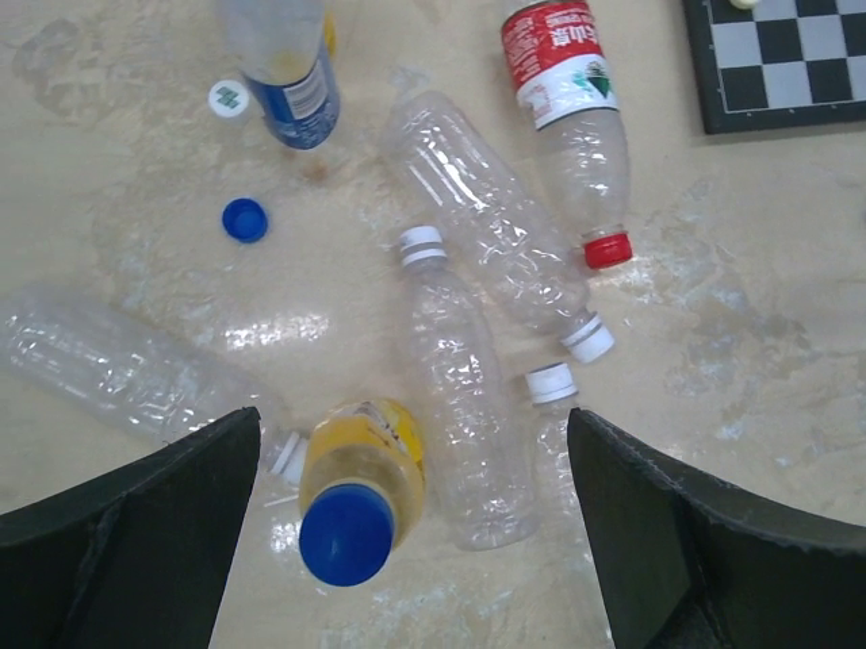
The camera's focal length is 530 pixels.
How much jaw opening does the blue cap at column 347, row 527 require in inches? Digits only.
1.1

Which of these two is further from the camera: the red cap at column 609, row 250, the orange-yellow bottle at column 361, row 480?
red cap

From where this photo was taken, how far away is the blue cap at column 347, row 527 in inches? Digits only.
6.3

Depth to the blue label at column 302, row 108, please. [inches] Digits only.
11.1

